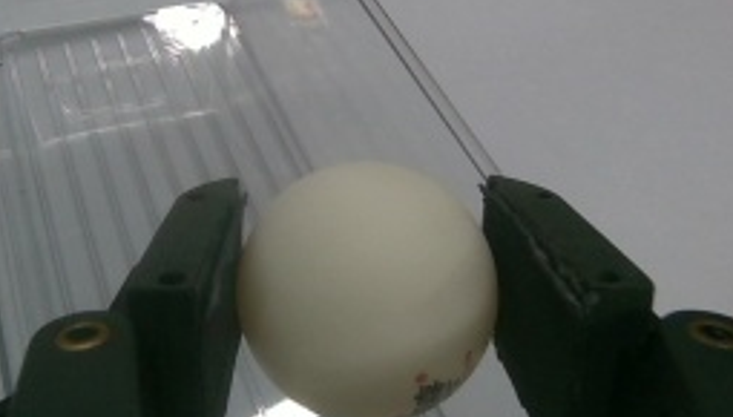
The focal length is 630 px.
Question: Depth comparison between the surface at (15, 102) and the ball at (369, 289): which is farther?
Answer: the surface at (15, 102)

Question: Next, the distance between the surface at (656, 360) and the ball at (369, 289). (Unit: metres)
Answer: 0.032 m

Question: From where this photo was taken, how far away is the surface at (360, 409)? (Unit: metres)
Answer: 0.082 m

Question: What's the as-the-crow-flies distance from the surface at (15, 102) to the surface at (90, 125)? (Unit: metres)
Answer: 0.028 m

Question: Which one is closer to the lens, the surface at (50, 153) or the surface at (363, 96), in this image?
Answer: the surface at (50, 153)

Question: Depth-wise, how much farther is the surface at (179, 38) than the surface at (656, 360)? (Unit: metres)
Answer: 0.167 m

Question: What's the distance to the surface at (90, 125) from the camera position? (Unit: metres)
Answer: 0.205 m

